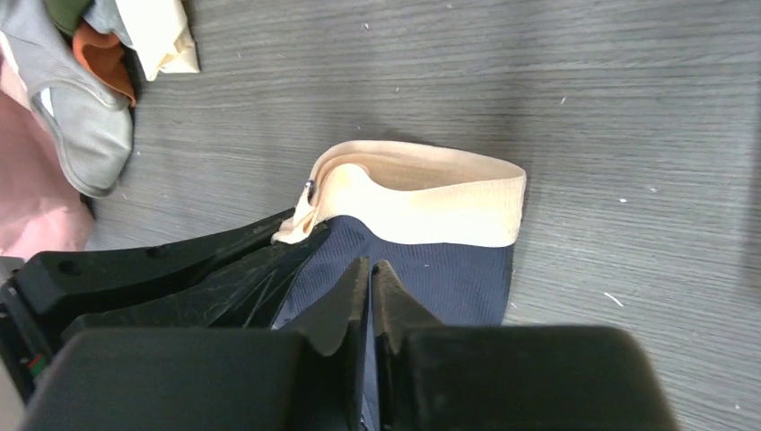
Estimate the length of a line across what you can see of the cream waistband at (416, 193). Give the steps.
True span ≈ 10.2 cm
Edge pixels: (302, 191), (522, 195)
Span in pixels = sqrt((522 - 302)^2 + (195 - 191)^2) = 220 px
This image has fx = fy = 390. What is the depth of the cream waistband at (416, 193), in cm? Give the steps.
Depth = focal length * true span / span in pixels = 390 * 10.2 / 220 = 18.1 cm
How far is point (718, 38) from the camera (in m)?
0.135
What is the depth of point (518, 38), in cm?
16.5
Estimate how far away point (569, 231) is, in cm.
18.5
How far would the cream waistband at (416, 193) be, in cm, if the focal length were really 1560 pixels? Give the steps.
Depth = focal length * true span / span in pixels = 1560 * 10.2 / 220 = 72.3 cm
